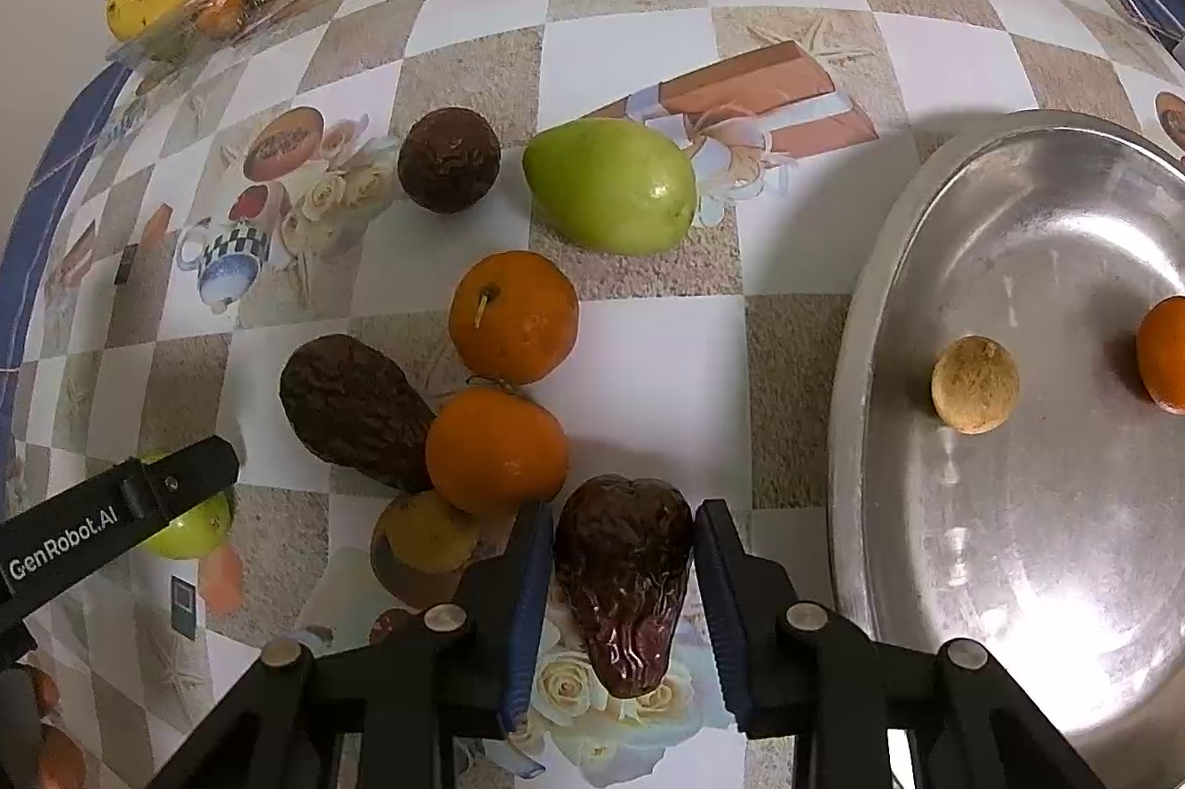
Edge to edge, the round orange at pixel (498, 453) spans 3.6 cm.
The camera is separated from the round orange at pixel (498, 453) by 12.4 cm.
